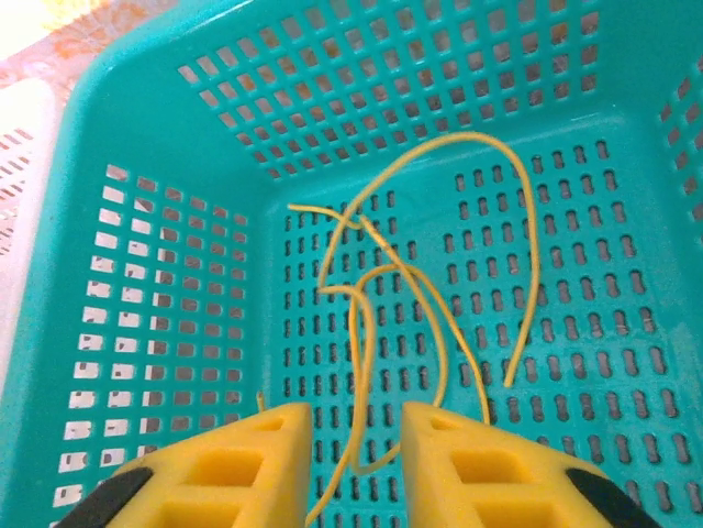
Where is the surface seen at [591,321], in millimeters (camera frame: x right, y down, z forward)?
(96, 25, 173)

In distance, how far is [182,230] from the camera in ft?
0.679

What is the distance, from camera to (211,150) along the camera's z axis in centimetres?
21.5

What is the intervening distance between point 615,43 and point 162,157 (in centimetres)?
19.9

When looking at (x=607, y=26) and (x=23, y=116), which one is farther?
(x=23, y=116)

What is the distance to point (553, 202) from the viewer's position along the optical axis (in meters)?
0.189

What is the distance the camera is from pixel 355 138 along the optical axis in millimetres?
214

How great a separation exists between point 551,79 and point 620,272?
0.279ft

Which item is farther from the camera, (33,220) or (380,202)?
(380,202)

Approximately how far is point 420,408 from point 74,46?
0.251 m

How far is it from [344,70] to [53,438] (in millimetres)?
178

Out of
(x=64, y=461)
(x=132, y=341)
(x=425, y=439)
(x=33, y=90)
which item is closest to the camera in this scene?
(x=425, y=439)

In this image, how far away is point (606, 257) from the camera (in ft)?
0.581

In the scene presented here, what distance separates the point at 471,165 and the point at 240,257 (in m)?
0.131

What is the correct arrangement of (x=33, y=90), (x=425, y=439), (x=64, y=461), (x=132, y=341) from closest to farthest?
(x=425, y=439), (x=64, y=461), (x=132, y=341), (x=33, y=90)

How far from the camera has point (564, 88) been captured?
0.606 ft

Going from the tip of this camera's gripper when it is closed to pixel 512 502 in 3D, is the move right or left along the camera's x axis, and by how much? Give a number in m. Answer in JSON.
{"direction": "right", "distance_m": 0.021}

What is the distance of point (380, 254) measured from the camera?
0.221 m

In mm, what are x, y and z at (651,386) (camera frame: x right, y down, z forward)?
(109, 46, 157)

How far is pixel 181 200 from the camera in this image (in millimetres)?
211

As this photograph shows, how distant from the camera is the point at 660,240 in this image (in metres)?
0.167

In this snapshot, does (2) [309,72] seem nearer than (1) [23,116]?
Yes

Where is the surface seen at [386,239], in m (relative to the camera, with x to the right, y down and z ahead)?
(0.015, -0.011, 0.219)

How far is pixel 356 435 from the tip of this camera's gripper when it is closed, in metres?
0.109

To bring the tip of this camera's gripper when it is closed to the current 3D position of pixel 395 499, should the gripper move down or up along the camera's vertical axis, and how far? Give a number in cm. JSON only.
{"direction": "down", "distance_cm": 6.8}

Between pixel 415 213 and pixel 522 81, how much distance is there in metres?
0.075

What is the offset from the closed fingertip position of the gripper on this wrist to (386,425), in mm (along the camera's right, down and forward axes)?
(13, 39, 100)
